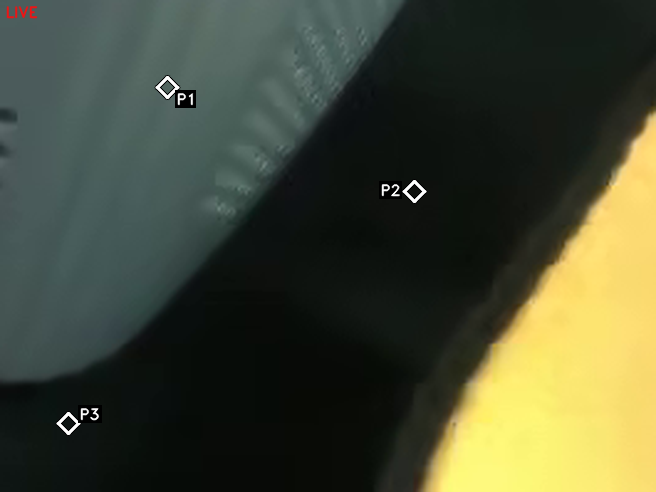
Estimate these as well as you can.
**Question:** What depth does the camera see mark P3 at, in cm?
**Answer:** 38.4

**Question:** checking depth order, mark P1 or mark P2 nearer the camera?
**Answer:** mark P1

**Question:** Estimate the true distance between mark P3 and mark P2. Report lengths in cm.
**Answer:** 14.6

